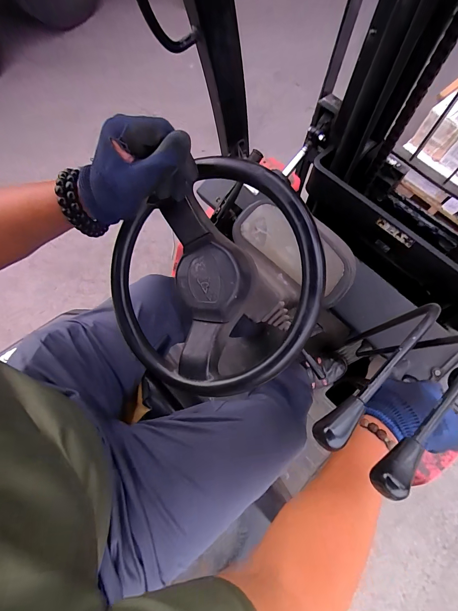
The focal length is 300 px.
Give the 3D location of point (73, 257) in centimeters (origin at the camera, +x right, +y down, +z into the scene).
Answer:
(-96.1, -29.4, 184.2)

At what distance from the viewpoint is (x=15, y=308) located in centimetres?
170.7

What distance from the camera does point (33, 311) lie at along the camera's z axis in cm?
173.8

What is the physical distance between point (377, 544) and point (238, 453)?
4.692 ft

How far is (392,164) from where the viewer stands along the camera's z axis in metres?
1.104

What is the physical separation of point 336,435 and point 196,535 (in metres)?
0.274

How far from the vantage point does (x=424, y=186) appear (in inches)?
69.36

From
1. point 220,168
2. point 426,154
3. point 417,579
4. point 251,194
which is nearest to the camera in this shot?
point 220,168

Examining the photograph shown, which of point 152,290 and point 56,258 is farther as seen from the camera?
point 56,258

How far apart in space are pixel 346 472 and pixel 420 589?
1.561 m

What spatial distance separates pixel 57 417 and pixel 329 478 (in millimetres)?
339

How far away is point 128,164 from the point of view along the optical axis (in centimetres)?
28.8

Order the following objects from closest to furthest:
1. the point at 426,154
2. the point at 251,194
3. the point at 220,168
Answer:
the point at 220,168 → the point at 251,194 → the point at 426,154

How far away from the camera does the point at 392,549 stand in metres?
1.368

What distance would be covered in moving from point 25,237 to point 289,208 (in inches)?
12.45

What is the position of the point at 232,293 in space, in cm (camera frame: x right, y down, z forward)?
(0.5, -1.5, 36.8)

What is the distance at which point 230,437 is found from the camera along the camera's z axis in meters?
0.487

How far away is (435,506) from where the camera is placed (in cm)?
140.4

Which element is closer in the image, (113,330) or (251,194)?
(113,330)

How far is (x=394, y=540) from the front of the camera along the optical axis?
1379mm

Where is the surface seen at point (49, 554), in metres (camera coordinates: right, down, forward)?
(-0.118, 0.164, 0.195)

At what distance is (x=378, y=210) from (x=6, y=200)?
2.995 feet

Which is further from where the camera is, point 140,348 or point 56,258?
point 56,258
